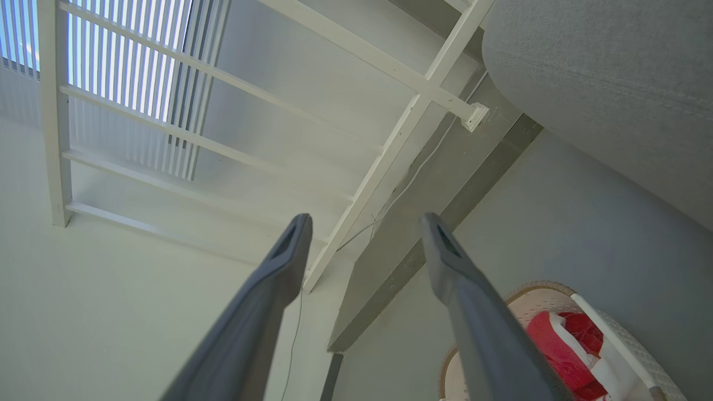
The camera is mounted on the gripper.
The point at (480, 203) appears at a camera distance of 73.0 cm.
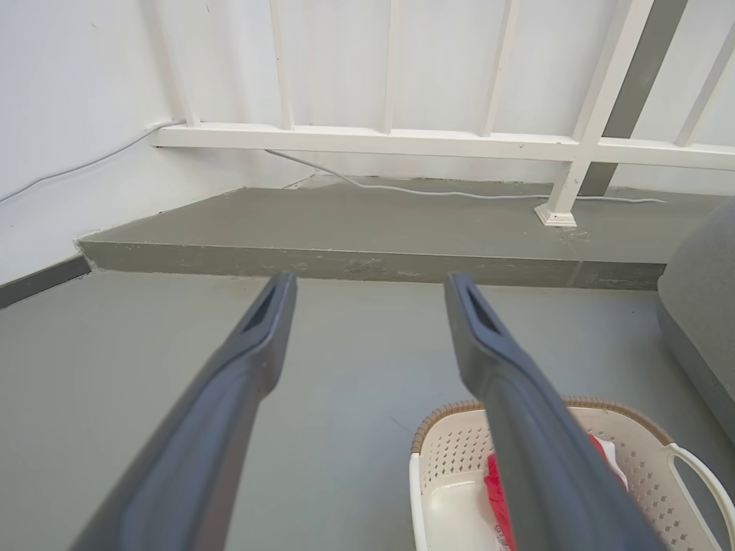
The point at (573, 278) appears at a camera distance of 76.9 cm.
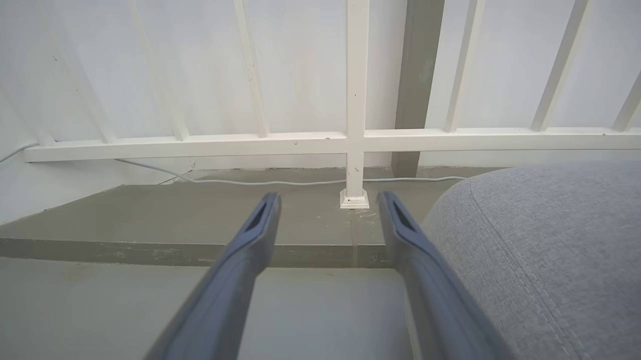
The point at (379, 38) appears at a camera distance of 65.5 cm.
